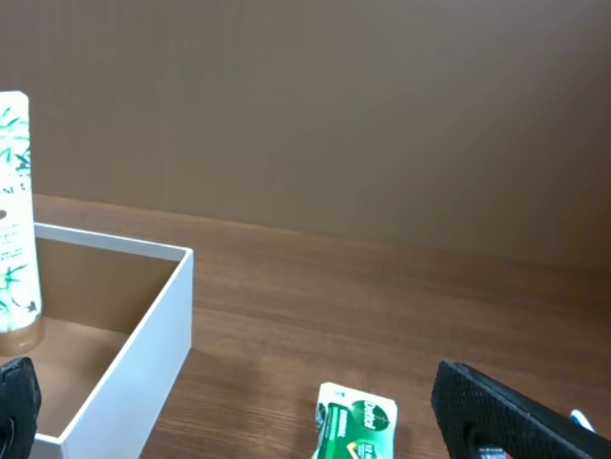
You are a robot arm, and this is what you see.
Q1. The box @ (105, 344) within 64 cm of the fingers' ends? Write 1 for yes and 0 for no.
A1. 1

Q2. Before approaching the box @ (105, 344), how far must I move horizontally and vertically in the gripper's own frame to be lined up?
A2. 12.9 cm to the left and 17.8 cm down

